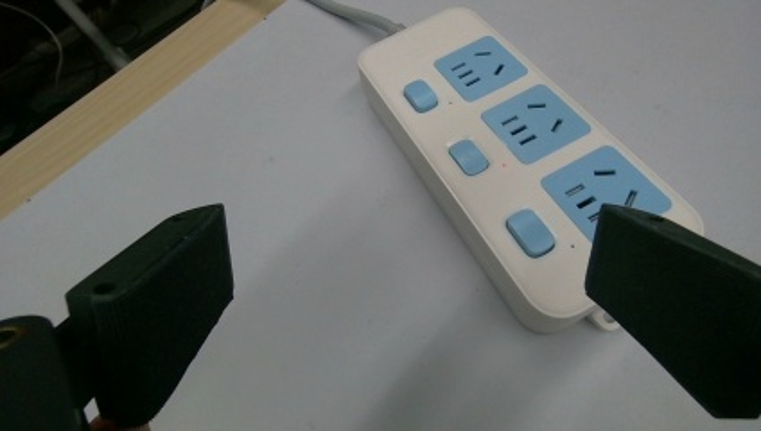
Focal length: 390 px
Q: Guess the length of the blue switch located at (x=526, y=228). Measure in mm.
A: Around 18 mm long.
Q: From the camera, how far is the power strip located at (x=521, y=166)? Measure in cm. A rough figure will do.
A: 16 cm.
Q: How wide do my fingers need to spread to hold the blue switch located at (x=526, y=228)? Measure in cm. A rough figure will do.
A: Maybe 1 cm.
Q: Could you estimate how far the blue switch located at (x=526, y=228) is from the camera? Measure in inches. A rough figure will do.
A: About 6 in.
